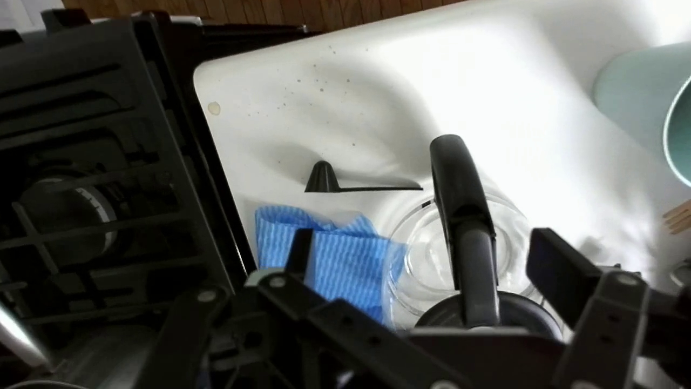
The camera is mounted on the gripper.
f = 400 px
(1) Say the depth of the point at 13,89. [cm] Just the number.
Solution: 36.2
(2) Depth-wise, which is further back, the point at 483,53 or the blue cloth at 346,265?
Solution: blue cloth at 346,265
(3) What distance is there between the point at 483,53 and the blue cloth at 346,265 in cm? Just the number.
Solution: 24.2
